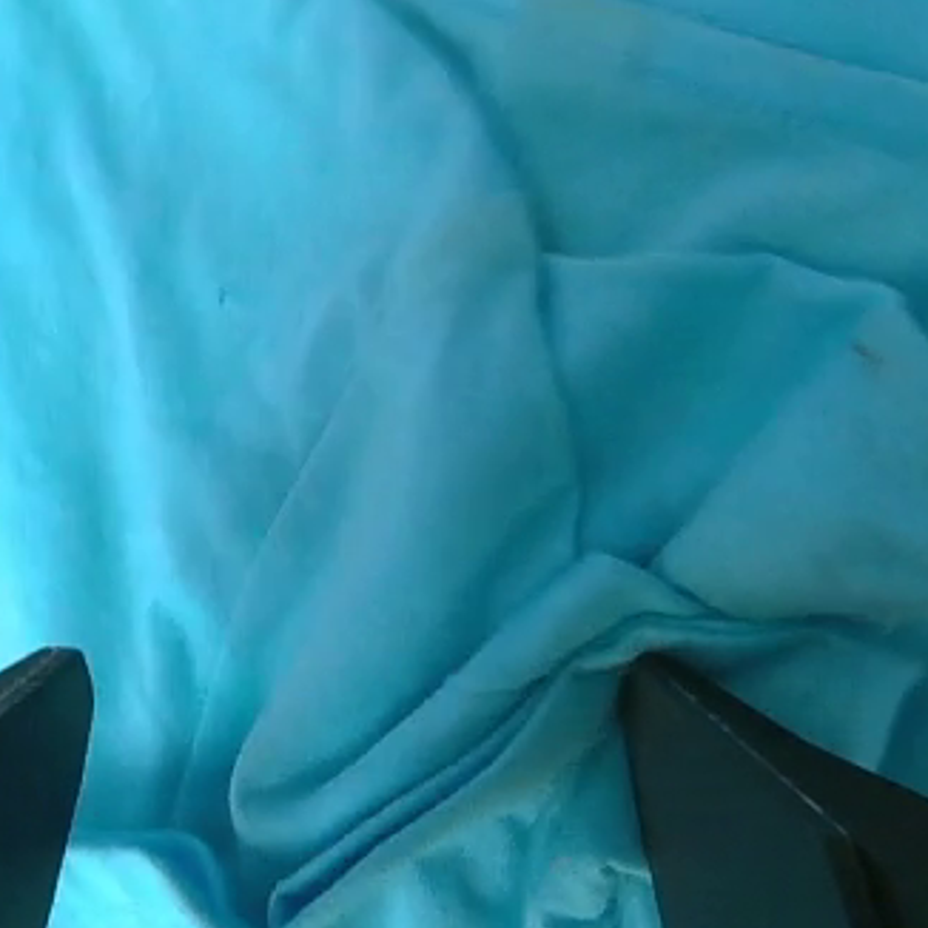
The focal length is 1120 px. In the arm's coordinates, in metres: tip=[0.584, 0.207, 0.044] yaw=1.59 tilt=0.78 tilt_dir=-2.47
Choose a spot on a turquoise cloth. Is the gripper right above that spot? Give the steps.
Turquoise cloth: at (496, 274)
Spot straight below the gripper: (350, 671)
Error right in the picture ≈ 0.017 m
Error up in the picture ≈ 0.052 m
Picture right, in the arm's axes = (cos(yaw), sin(yaw)) = (cos(1.59), sin(1.59)) = (-0.019, 1.000)
Picture up, in the arm's axes = (-sin(yaw), cos(yaw)) = (-1.000, -0.019)
Move = error right · picture right + error up · picture up = 0.017 · (-0.019, 1.000) + 0.052 · (-1.000, -0.019) = (-0.052, 0.016) m
Target = tip + move = (0.584, 0.207) + (-0.052, 0.016) = (0.532, 0.223) m
Length of the move = √((-0.052)² + 0.016²) = 0.054 m
Lined up (within 0.02 m)? 0.054 ≥ 0.02, so no
